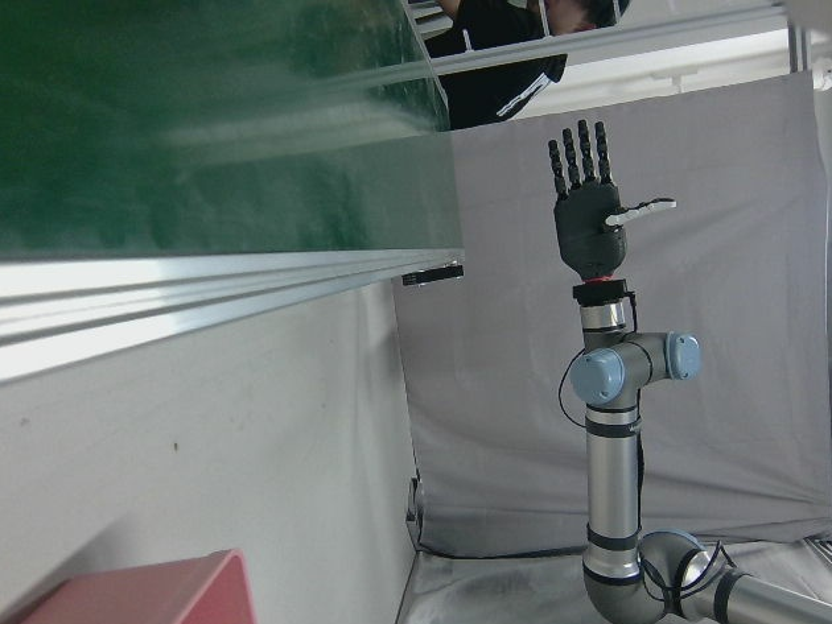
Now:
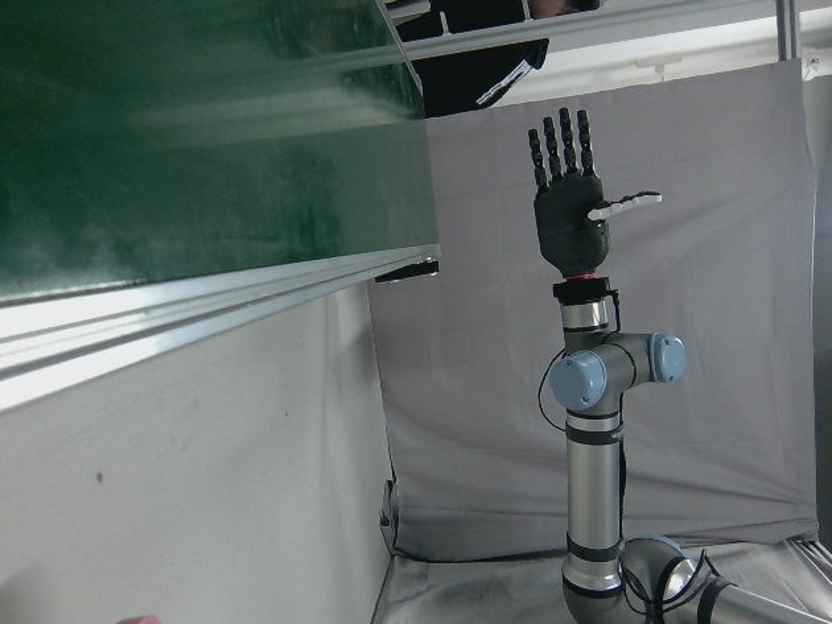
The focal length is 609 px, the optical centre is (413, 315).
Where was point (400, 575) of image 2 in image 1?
[425, 570]
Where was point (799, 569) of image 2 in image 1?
[817, 567]
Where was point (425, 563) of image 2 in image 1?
[449, 559]
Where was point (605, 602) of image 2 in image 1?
[625, 589]
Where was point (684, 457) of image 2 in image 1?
[702, 456]
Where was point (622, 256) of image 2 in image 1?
[639, 260]
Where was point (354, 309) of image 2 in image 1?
[381, 312]
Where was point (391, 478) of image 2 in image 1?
[415, 476]
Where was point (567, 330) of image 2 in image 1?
[586, 330]
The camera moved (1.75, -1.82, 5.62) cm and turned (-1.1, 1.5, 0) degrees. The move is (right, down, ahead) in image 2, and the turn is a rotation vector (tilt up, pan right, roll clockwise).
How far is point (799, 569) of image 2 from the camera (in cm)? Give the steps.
Match in image 1: (817, 567)
Lens distortion: small
Corrected for the turn = (817, 567) rotated by (1.1, -1.5, 0) degrees = (791, 549)
Parallax in y = 549 - 569 = -20 px
Pixels from centre = 549 - 315 = 234 px
Depth = (focal length × move down - pixels from centre × move ahead) / parallax = (609 × (-1.82) - 234 × 5.62) / (-20) = (-1108.38 - 1315.08) / (-20) = -2423.46 / (-20) = 121.2 cm
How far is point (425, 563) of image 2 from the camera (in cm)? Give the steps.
Match in image 1: (449, 559)
Lens distortion: small
Corrected for the turn = (449, 559) rotated by (1.1, -1.5, 0) degrees = (433, 545)
Parallax in y = 545 - 563 = -18 px
Pixels from centre = 545 - 315 = 230 px
Depth = (focal length × move down - pixels from centre × move ahead) / parallax = (609 × (-1.82) - 230 × 5.62) / (-18) = (-1108.38 - 1292.6) / (-18) = -2400.98 / (-18) = 133.4 cm
